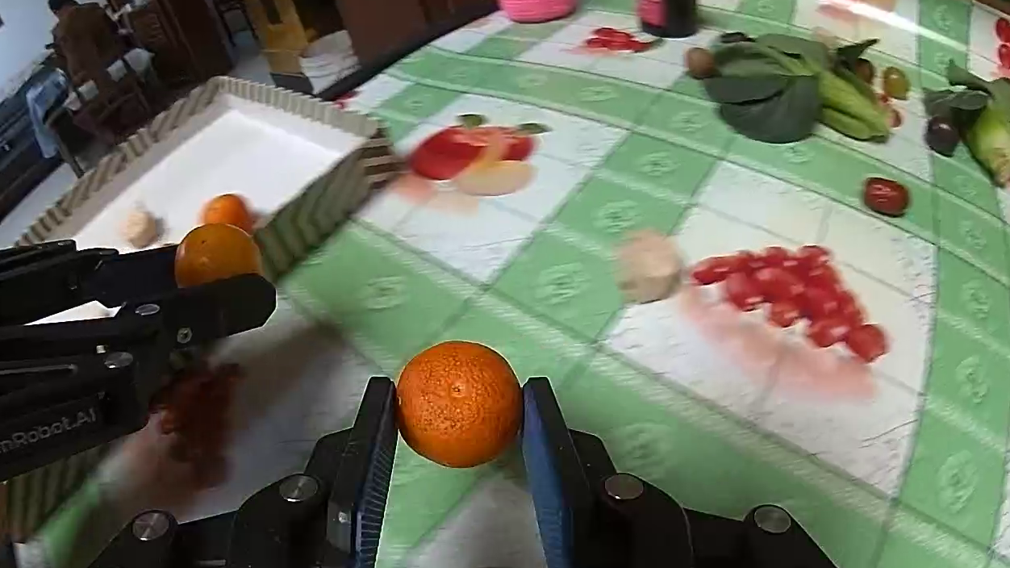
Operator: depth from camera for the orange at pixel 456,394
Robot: 0.107 m
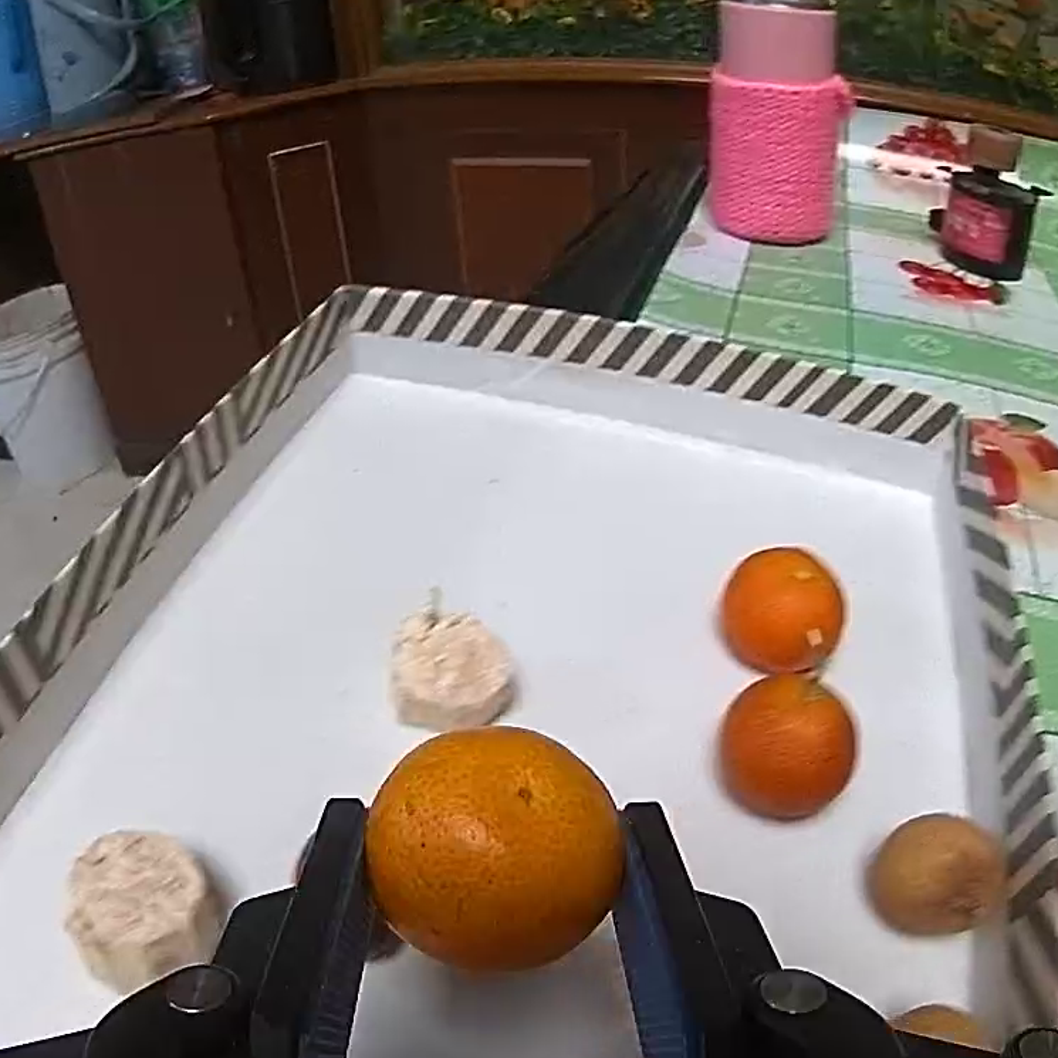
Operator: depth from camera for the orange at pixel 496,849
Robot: 0.100 m
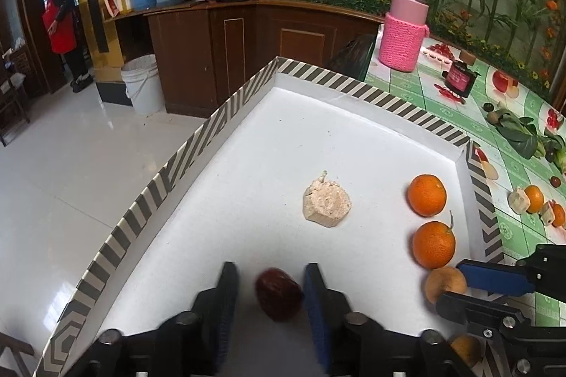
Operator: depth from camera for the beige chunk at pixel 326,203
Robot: 0.154 m
